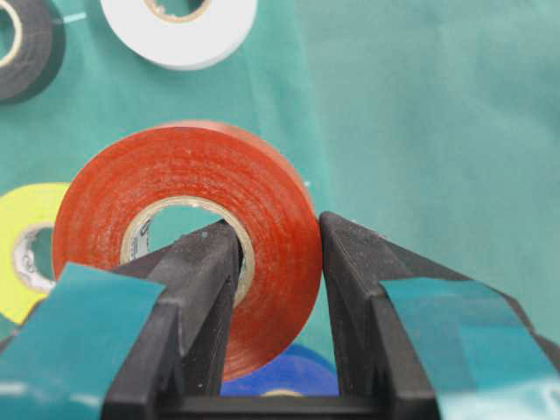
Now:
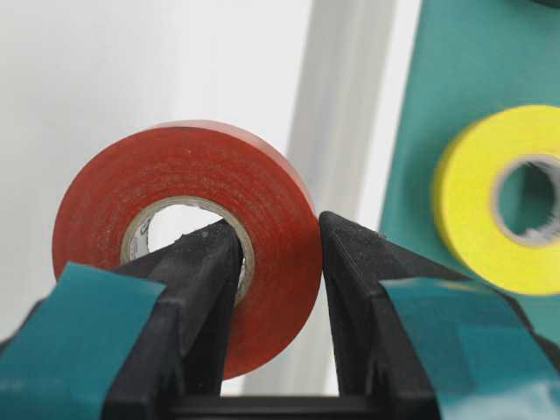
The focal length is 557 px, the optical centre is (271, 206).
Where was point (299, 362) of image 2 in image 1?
out of view
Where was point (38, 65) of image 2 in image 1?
out of view
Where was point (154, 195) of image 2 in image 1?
moved
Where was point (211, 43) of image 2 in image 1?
out of view
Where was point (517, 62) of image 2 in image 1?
[12, 153]
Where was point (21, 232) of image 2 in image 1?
out of view
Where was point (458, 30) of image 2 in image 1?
out of view
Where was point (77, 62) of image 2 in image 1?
out of view
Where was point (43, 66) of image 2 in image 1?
out of view
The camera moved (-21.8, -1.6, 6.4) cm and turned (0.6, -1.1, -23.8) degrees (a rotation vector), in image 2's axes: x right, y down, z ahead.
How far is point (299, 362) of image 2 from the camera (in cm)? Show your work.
Same point in image 1: out of view, so can't triangulate
Depth ≈ 24.4 cm
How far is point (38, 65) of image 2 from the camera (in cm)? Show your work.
Same point in image 1: out of view, so can't triangulate
Depth ≈ 24.8 cm
